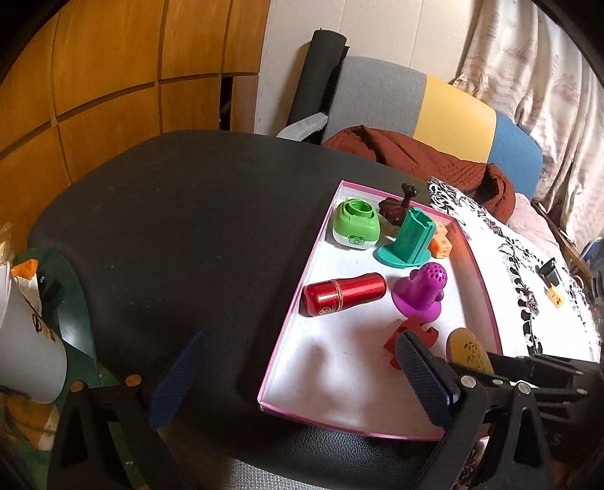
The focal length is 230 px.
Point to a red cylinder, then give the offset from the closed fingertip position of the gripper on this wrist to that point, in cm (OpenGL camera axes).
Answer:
(342,294), offset (3.3, 1.1, -4.4)

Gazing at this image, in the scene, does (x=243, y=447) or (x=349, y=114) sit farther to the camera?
(x=349, y=114)

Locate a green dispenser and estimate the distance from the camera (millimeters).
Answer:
[356, 224], 231 millimeters

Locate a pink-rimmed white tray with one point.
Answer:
(298,317)

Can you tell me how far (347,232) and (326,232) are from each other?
3.6 centimetres

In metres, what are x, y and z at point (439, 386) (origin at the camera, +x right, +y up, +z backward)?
(0.051, -0.045, -0.065)

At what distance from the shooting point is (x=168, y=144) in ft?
1.454

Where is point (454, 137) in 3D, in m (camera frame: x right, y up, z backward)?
(0.675, 0.550, -0.732)

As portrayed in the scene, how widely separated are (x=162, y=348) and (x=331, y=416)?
0.134 meters

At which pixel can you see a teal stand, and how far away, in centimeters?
(410,239), 22.4 centimeters

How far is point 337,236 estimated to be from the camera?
0.242 meters

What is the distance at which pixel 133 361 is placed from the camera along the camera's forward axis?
0.439ft

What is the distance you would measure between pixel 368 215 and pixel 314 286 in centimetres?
10.9

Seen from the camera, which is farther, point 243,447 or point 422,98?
point 422,98

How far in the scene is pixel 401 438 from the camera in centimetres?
9.6

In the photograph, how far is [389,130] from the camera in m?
0.823

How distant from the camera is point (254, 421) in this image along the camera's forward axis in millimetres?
123

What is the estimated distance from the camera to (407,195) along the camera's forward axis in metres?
0.253

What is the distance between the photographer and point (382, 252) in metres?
0.245

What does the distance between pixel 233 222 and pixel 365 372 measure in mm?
209

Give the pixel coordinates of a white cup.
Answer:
[26, 339]

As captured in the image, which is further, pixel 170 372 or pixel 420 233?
pixel 420 233

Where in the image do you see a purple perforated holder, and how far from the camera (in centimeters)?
[422,296], 18.8 centimeters
